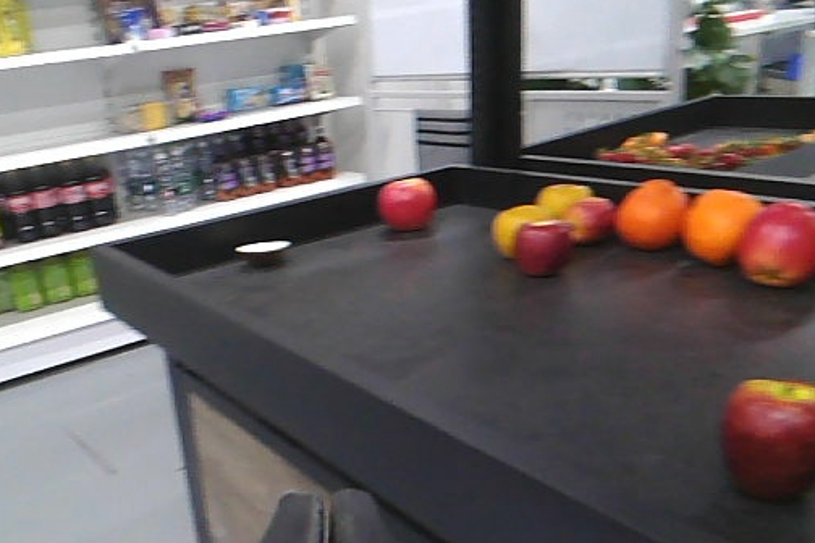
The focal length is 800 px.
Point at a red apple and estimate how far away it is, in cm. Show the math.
Location: (783, 425)
Edges: (777, 499), (785, 382)
Size in the image = sqrt((785 - 777)^2 + (499 - 382)^2) = 117 px
Physical size: about 8.0 cm
Depth = focal length * physical size / size in the image = 800 * 8.0 / 117 = 54.7 cm
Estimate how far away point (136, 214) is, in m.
3.19
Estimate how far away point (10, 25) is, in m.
2.64
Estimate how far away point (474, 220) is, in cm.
140.7
